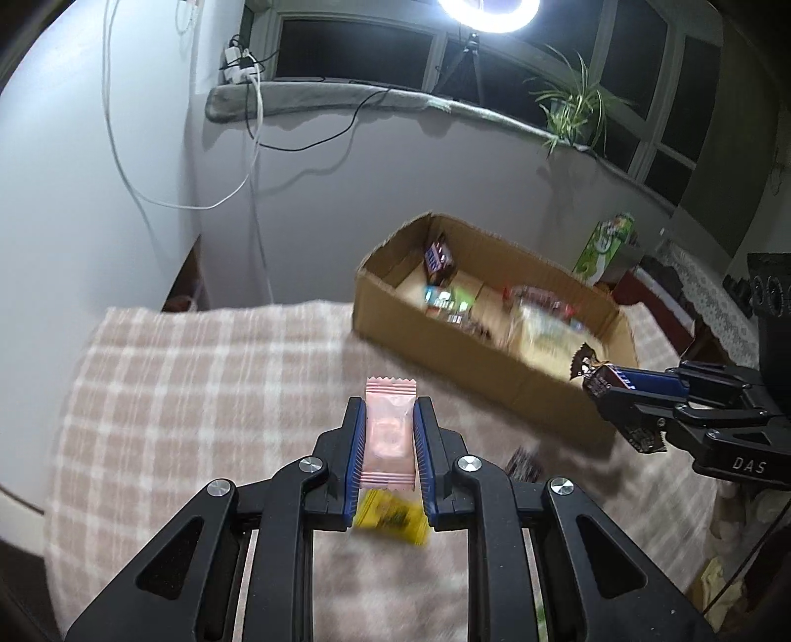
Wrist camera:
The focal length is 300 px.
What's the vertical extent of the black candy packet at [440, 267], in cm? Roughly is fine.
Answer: ~4 centimetres.
